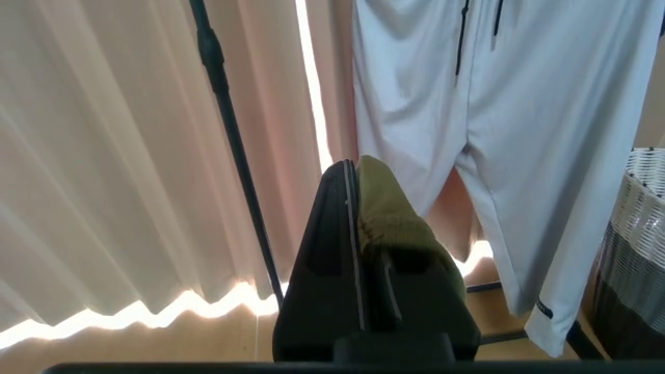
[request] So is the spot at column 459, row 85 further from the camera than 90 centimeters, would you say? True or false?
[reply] false
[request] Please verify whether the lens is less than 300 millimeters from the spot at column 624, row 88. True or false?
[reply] false
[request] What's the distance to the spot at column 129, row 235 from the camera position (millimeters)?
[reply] 961 millimeters or so.
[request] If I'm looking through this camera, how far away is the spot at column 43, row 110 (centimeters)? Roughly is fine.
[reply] It's 72 centimeters away.
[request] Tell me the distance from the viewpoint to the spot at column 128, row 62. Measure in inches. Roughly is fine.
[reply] Close to 26 inches.
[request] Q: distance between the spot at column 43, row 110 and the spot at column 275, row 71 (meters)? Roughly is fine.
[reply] About 0.50 meters, straight-line.
